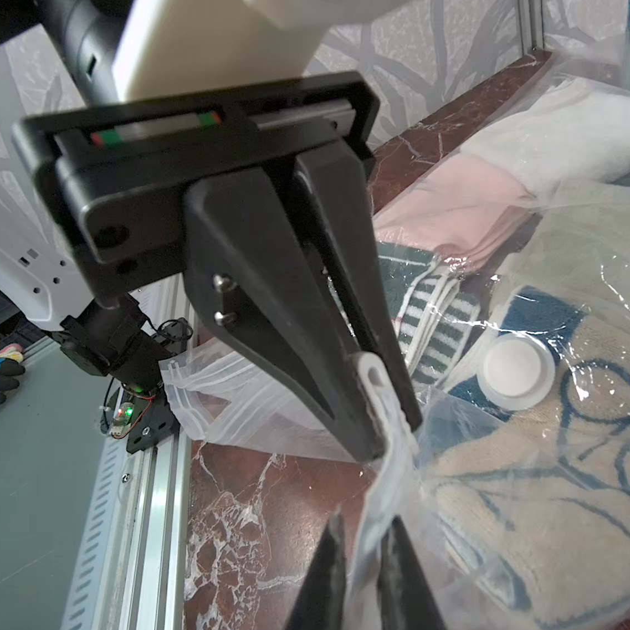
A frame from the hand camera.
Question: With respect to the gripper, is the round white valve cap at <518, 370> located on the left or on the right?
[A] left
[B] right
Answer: B

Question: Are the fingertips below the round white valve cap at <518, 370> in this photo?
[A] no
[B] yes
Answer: B

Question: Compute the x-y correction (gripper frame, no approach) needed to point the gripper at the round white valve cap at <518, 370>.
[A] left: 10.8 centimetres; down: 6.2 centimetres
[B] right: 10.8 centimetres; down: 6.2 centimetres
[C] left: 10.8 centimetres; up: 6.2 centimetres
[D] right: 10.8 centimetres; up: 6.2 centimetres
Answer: B

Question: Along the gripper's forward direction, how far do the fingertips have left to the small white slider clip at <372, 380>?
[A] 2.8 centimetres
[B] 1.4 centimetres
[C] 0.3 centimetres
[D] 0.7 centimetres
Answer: A

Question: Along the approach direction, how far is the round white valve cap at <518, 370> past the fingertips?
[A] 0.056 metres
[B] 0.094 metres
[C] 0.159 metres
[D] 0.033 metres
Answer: C

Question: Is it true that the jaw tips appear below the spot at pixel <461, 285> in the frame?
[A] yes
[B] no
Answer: A

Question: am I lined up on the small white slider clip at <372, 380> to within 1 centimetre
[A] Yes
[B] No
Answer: B

